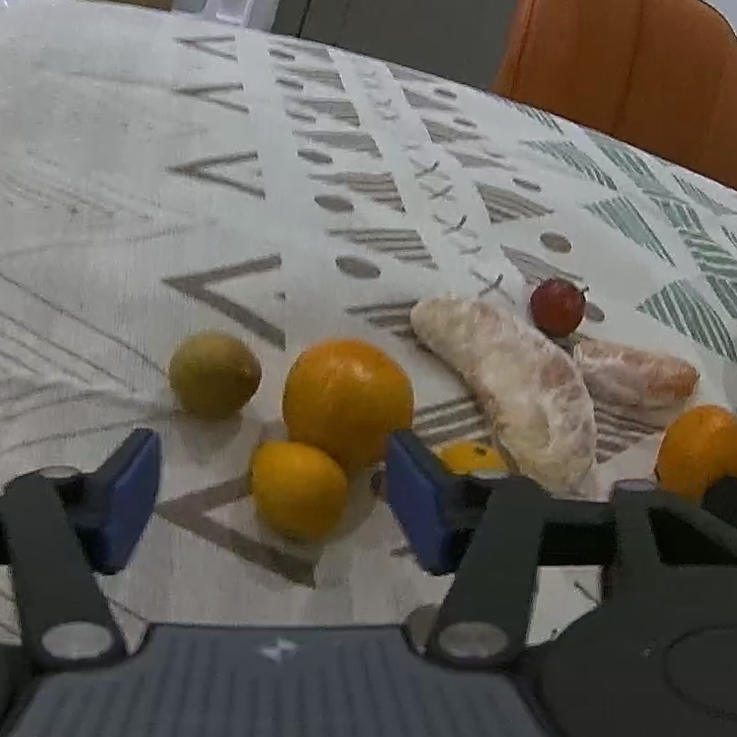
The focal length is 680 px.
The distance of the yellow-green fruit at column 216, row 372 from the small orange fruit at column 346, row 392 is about 3.6 cm.
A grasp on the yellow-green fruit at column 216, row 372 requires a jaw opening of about 2.4 cm.
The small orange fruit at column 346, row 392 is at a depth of 17.8 cm.
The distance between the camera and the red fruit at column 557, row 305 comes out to 26.7 cm.
